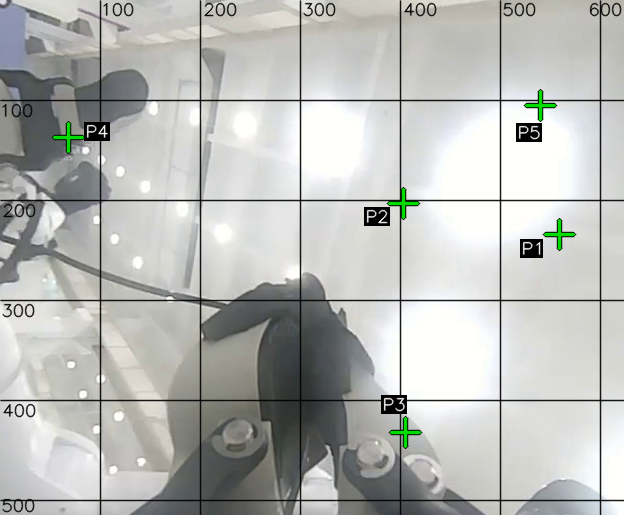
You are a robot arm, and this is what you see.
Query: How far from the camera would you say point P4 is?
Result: 0.25m
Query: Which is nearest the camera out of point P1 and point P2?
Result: point P1
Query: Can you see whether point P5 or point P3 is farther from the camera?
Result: point P5
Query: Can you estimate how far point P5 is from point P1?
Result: 1.00m
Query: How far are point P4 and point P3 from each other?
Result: 0.23m
